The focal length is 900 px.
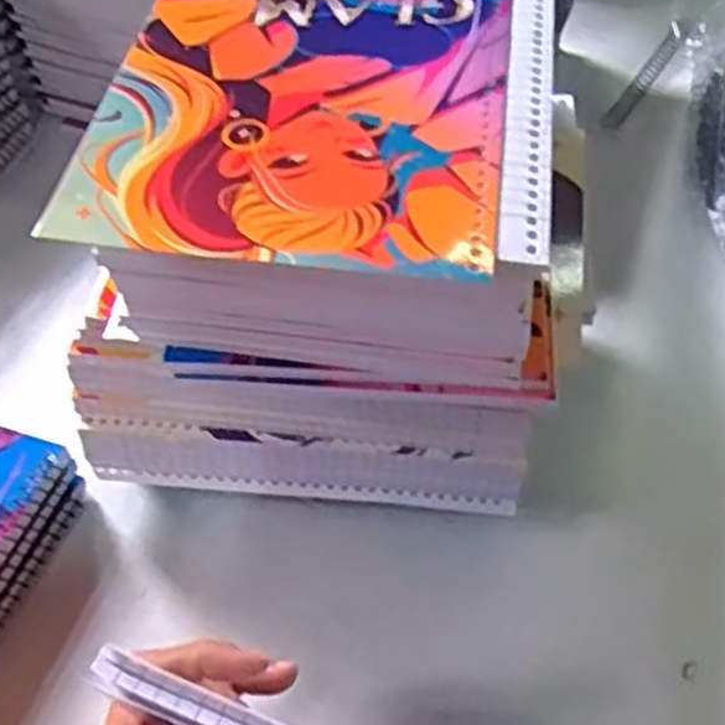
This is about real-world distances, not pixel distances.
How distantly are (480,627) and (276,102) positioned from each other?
9.29 inches

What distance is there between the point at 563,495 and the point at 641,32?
431mm

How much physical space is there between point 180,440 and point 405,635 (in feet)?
0.429

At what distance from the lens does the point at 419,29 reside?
363 mm

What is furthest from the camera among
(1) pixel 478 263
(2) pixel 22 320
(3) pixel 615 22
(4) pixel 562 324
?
(3) pixel 615 22

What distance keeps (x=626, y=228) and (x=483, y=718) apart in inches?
11.66

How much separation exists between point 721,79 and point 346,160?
335 mm

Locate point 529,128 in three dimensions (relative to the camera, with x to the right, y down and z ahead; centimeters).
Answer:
(6.0, -8.5, 32.3)

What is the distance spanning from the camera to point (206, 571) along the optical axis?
1.379 feet

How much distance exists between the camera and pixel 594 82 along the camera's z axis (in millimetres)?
619

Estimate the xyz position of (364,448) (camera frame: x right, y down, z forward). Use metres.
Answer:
(0.001, 0.037, 0.394)

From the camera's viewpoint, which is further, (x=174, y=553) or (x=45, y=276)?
(x=45, y=276)

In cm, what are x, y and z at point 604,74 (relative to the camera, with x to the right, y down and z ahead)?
(17.1, -20.4, 63.1)

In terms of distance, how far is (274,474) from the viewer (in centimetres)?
41.1

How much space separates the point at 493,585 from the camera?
40.5cm

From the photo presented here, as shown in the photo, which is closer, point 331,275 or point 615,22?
point 331,275

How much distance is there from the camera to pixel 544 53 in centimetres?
35.0

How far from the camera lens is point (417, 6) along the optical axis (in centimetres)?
37.0

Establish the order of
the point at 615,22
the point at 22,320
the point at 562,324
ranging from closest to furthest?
the point at 562,324, the point at 22,320, the point at 615,22

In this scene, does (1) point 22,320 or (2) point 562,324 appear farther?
(1) point 22,320

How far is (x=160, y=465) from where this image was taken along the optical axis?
0.414 metres

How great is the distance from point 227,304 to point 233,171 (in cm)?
4.6

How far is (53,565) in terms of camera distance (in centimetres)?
42.3
